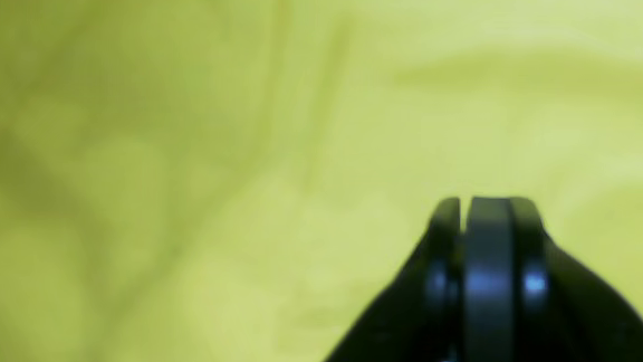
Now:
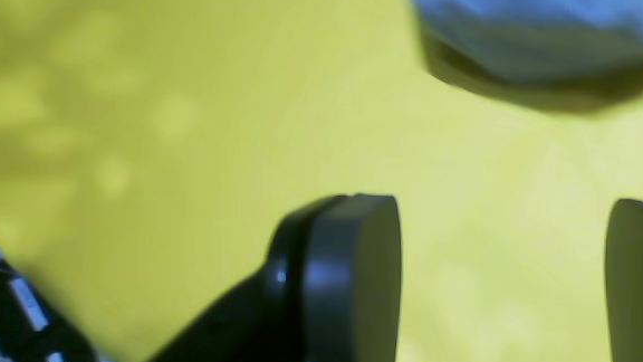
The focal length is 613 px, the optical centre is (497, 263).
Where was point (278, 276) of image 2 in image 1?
on the gripper
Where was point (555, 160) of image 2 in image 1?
out of view
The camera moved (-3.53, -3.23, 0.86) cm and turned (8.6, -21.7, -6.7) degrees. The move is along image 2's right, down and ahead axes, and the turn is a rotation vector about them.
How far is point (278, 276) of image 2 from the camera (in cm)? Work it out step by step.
In image 1: it moves with the camera, so can't triangulate
Depth by eye: about 8.3 cm
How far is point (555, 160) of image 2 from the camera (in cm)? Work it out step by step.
In image 1: out of view, so can't triangulate
Depth by eye: about 22.6 cm
